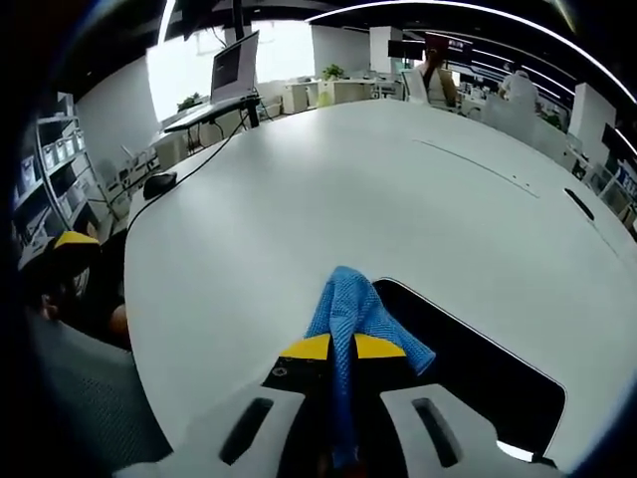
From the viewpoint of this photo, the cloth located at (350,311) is 12 cm away.
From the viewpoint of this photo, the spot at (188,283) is 17 cm away.
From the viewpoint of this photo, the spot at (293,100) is 379 cm away.
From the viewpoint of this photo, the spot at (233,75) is 53 cm away.
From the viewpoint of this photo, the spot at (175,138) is 143 cm away.
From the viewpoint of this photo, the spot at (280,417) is 5 cm away.
